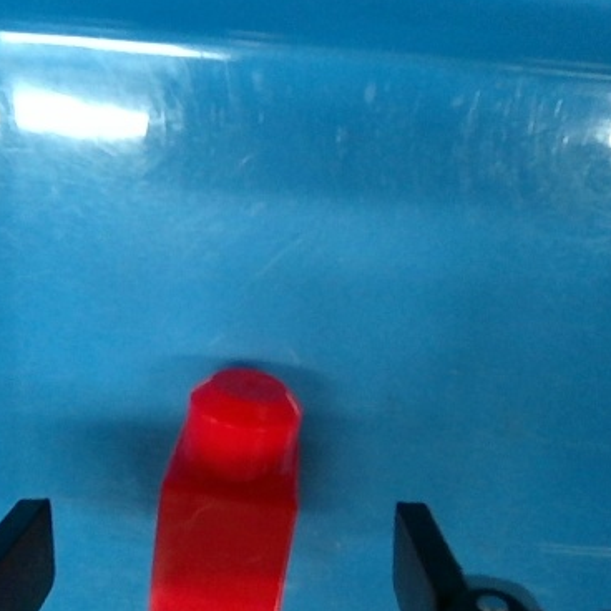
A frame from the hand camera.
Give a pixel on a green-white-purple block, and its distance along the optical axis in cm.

I can't answer that: there isn't a green-white-purple block in the photo.

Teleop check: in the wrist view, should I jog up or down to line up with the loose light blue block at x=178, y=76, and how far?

I can't find the loose light blue block in this picture.

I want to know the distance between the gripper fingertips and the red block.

That's about 2.4 cm.

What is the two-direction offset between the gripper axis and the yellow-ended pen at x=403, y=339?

I'd need a view that shows the yellow-ended pen, and this one doesn't.

